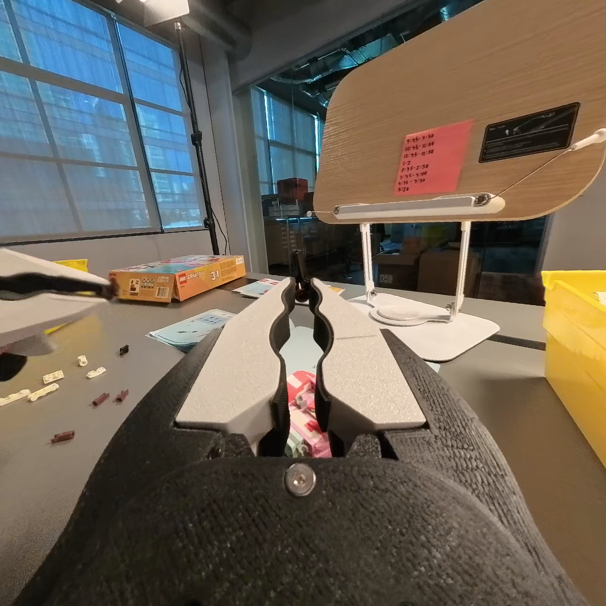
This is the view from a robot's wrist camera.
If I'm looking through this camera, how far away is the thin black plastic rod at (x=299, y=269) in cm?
Roughly 13.8 centimeters.
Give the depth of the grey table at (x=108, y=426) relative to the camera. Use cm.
Roughly 21.6 centimeters.
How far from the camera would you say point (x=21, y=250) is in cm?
Roughly 216.0 centimeters.
